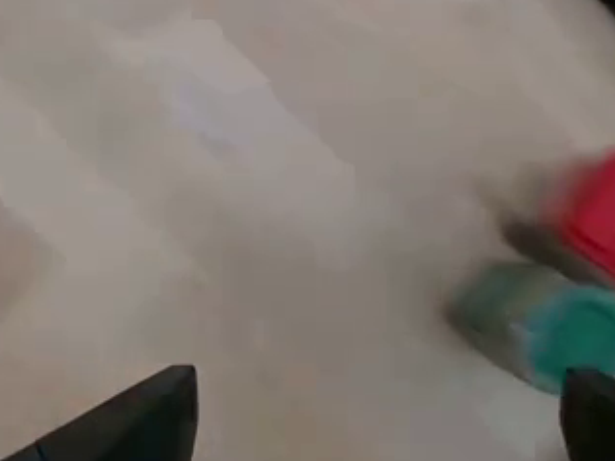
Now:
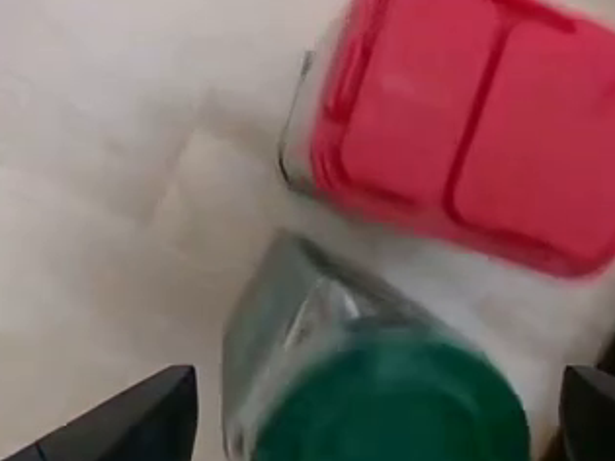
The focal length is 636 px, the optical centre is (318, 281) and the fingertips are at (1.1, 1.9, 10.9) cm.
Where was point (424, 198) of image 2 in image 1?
[609, 249]
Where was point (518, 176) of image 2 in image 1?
out of view
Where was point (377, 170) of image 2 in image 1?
[593, 233]
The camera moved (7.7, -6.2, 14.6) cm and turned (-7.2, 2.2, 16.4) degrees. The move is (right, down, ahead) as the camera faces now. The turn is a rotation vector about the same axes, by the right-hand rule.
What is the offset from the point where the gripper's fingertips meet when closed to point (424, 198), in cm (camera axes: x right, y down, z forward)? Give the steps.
Same point in image 1: (609, 249)
Lens distortion: small
With the camera's turn undone = (609, 249) rotated by (7.2, -2.2, -16.4) degrees = (554, 92)
Disparity in x = 554 - 424 = 130 px
Pixels from centre = 554 - 318 = 236 px
Depth = (focal length * move right - pixels from centre * move ahead) / disparity = (636 * 7.7 - 236 * 14.6) / 130 = (4897.2 - 3445.6) / 130 = 1451.6 / 130 = 11.2 cm
Right of the camera = (x - centre x) * depth / focal length = (424 - 318) * 11.2 / 636 = 1.9 cm
Down from the camera = (y - centre y) * depth / focal length = (198 - 281) * 11.2 / 636 = -1.5 cm
Offset = (right, down, depth) - fingertips = (1.9, -1.5, 11.2) - (1.1, 1.9, 10.9) = (0.8, -3.4, 0.3) cm
Between the fingers? no
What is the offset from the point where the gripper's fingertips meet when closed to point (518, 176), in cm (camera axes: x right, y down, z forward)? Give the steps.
Same point in image 1: out of view, so can't triangulate
Estimated depth: about 11.6 cm
Right of the camera = (x - centre x) * depth / focal length = (518 - 318) * 11.6 / 636 = 3.6 cm
Down from the camera = (y - centre y) * depth / focal length = (176 - 281) * 11.6 / 636 = -1.9 cm
Offset = (right, down, depth) - fingertips = (3.6, -1.9, 11.6) - (1.1, 1.9, 10.9) = (2.5, -3.8, 0.7) cm
Between the fingers? no
